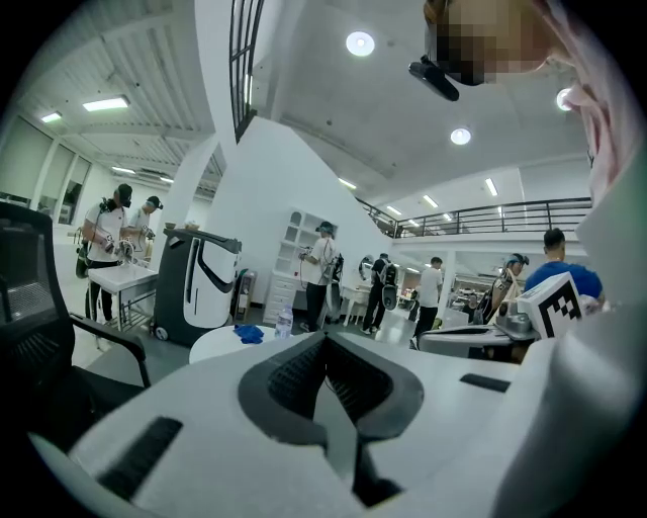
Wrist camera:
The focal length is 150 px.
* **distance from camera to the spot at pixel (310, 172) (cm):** 272
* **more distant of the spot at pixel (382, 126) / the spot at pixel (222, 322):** spot at pixel (382, 126)
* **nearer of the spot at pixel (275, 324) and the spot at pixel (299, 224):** spot at pixel (275, 324)
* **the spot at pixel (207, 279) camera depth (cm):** 107
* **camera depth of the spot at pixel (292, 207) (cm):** 245
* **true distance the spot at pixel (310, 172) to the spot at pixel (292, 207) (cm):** 90
